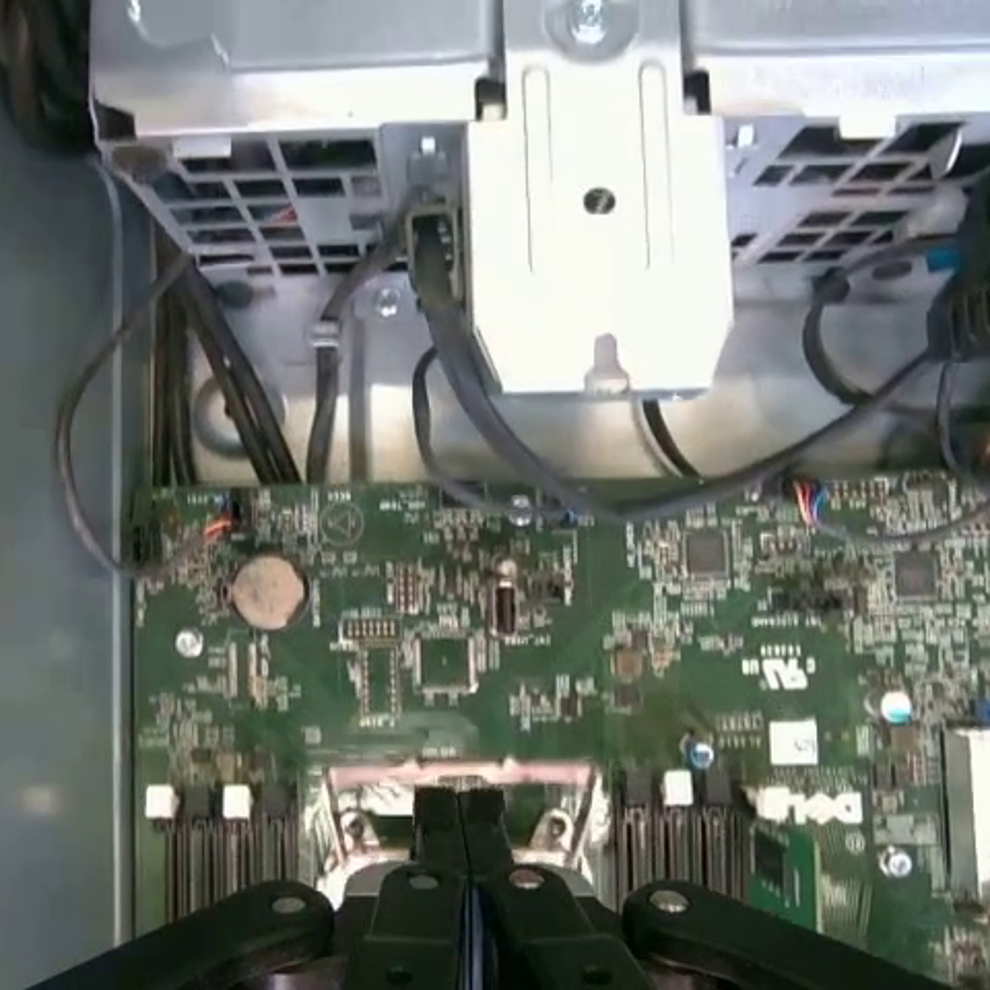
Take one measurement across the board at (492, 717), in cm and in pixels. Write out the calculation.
Physical size ≈ 22.7 cm
Edges: (135, 695), (946, 745)
Size in the image = √((946 - 135)² + (745 - 695)²) = 813 px
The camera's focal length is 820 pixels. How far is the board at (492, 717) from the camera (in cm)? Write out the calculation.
Depth = focal length × physical size / size in the image = 820 × 22.7 / 813 = 22.9 cm
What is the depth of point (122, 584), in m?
0.23
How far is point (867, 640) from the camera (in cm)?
22.6
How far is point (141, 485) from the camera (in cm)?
24.0
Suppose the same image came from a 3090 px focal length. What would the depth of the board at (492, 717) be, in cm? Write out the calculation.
Depth = focal length × physical size / size in the image = 3090 × 22.7 / 813 = 86.3 cm
